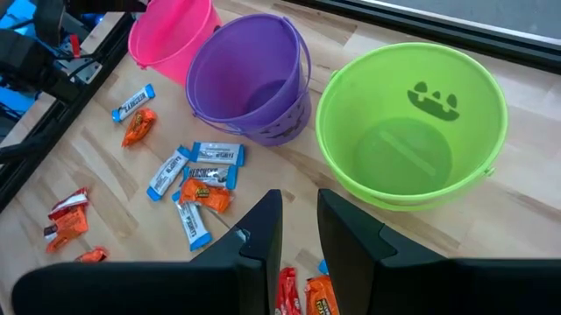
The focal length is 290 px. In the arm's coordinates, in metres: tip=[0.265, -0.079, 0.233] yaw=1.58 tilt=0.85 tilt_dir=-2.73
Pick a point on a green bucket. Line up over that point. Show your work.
Green bucket: at (412, 122)
Where the gripper would land: (376, 252)
Offset right in the picture: about 0.059 m
Offset up in the picture: about 0.144 m
Picture right, in the arm's axes = (cos(yaw), sin(yaw)) = (cos(1.58), sin(1.58)) = (-0.009, 1.000)
Picture up, in the arm's axes = (-sin(yaw), cos(yaw)) = (-1.000, -0.009)
Move = offset right * picture right + offset up * picture up = 0.059 * (-0.009, 1.000) + 0.144 * (-1.000, -0.009) = (-0.145, 0.058) m
New position = tip + move = (0.265, -0.079) + (-0.145, 0.058) = (0.120, -0.021) m
Length of the move = sqrt((-0.145)^2 + 0.058^2) = 0.156 m
Lined up before the move (within 0.02 m)? 0.156 >= 0.02, so no
